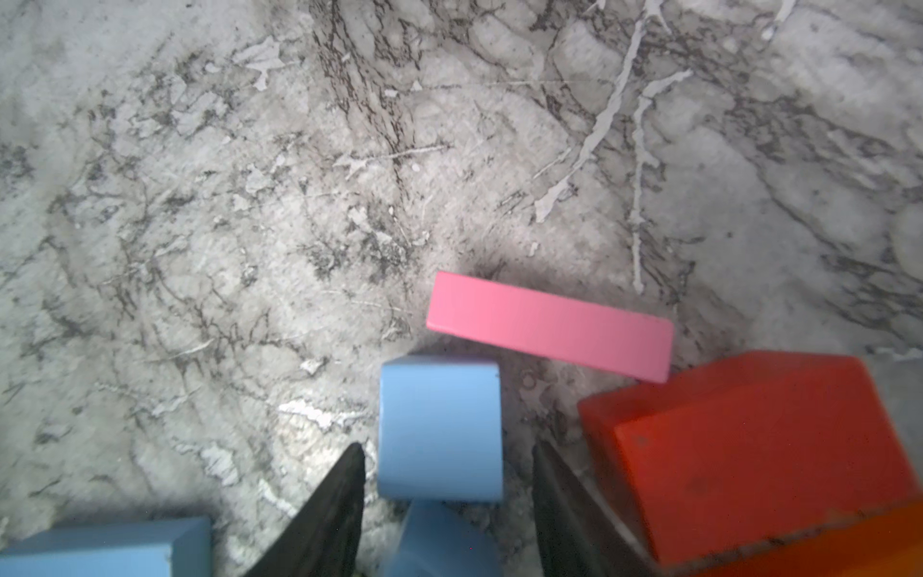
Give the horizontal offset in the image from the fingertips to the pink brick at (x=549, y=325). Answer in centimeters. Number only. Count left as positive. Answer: -2.5
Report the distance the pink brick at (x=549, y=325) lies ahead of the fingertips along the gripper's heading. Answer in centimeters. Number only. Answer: 0.7
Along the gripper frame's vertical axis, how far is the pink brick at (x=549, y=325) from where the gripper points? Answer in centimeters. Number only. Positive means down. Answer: -4.1
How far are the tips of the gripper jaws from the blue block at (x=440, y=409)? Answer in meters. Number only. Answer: 0.025
